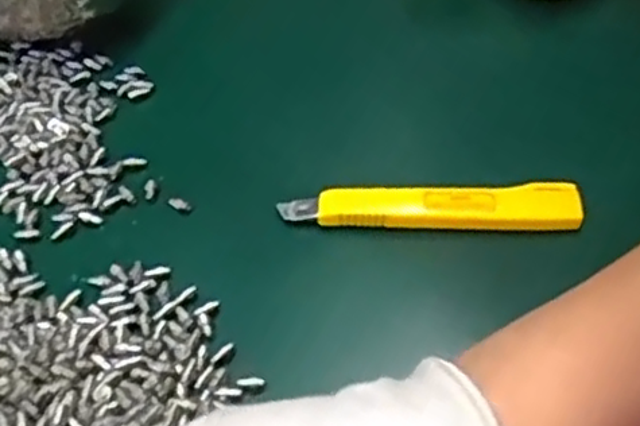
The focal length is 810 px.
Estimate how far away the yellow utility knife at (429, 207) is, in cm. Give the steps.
Opposite edges: (275, 207), (584, 207)
Physical span across the view: about 13.5 cm
Span in the image = 584 - 275 = 309 px
Depth = focal length * physical span / span in the image = 810 * 13.5 / 309 = 35.4 cm
